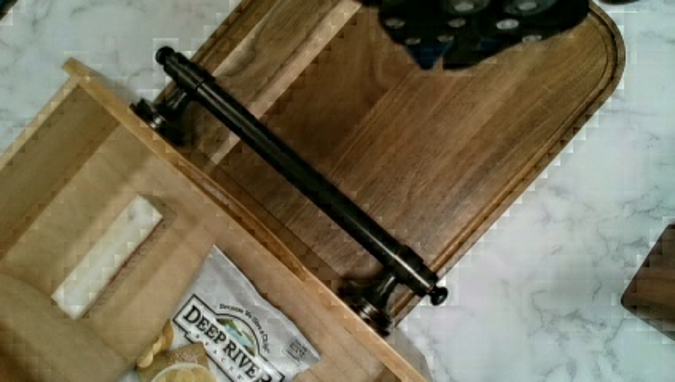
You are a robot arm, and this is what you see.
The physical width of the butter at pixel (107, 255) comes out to 29 mm.
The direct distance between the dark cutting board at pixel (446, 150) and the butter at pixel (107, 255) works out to 307 mm.
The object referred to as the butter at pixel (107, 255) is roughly 120 mm long.
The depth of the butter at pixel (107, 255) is 420 mm.
